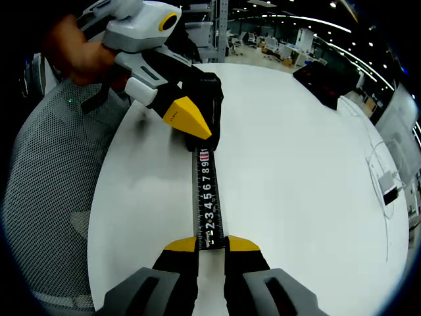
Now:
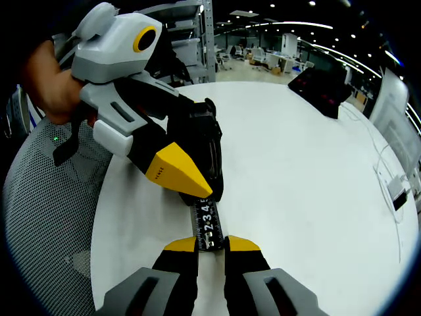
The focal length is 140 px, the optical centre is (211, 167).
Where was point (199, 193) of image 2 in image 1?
[201, 133]
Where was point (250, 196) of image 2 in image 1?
[244, 152]
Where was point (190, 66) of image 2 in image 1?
[201, 47]
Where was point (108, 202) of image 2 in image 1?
[118, 152]
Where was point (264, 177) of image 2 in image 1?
[258, 140]
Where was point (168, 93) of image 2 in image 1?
[183, 63]
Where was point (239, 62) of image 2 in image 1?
[251, 49]
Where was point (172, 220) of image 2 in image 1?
[175, 164]
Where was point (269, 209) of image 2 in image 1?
[259, 163]
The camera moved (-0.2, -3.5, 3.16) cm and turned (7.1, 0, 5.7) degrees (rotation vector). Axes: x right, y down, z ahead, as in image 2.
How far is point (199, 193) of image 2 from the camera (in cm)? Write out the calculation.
In image 1: (201, 133)
Lens distortion: small
With the camera's turn undone = (201, 133) rotated by (-7.1, 0, -5.7) degrees = (199, 152)
Parallax in y = 152 − 193 = -41 px
Pixels from centre = 152 − 167 = -15 px
Depth = (focal length × move down − pixels from centre × move ahead) ÷ parallax = (140 × (-3.5) − (-15) × 3.16) ÷ (-41) = (-490 − (-47.4)) ÷ (-41) = -442.6 ÷ (-41) = 10.8 cm
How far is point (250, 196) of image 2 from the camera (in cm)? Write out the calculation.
In image 1: (244, 152)
Lens distortion: small
With the camera's turn undone = (244, 152) rotated by (-7.1, 0, -5.7) degrees = (243, 166)
Parallax in y = 166 − 196 = -30 px
Pixels from centre = 166 − 167 = -1 px
Depth = (focal length × move down − pixels from centre × move ahead) ÷ parallax = (140 × (-3.5) − (-1) × 3.16) ÷ (-30) = (-490 − (-3.16)) ÷ (-30) = -486.84 ÷ (-30) = 16.2 cm
